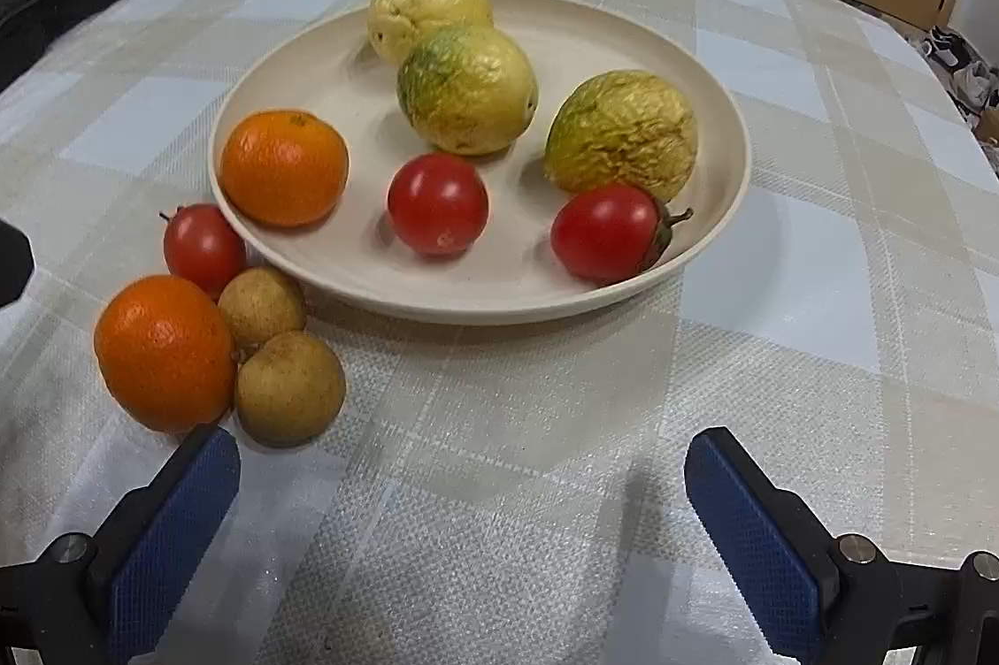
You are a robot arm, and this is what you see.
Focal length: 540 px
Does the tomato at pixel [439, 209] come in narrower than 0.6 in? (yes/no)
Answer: no
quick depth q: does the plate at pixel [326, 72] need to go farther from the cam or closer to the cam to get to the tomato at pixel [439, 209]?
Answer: closer
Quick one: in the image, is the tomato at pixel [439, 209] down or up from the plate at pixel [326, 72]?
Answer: down
